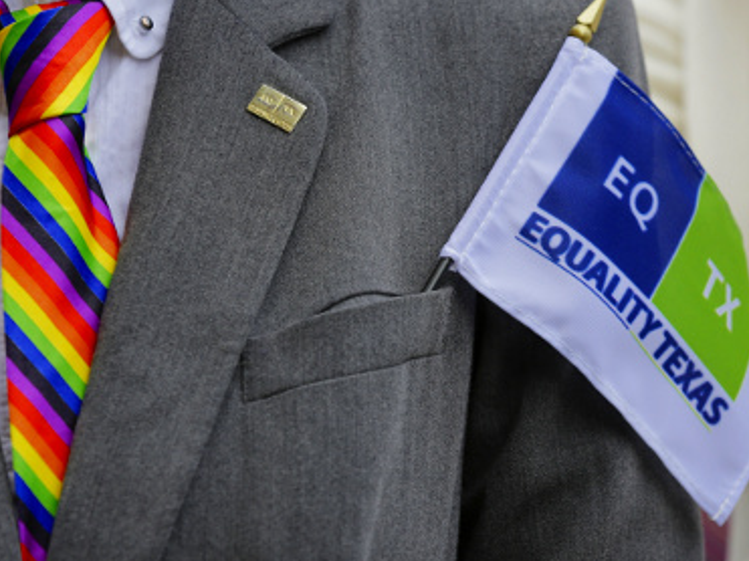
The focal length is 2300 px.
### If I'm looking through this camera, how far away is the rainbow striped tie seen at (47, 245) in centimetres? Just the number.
98.0

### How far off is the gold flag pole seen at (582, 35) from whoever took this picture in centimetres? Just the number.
103.8

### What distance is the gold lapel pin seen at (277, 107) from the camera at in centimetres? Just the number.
100.3

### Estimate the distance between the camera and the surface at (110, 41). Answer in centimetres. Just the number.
101.9

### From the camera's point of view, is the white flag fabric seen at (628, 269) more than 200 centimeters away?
No

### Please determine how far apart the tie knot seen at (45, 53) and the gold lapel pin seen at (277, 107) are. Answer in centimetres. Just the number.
10.4

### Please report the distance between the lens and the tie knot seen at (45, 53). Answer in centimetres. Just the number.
100.0

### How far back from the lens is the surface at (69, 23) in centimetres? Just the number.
100.8

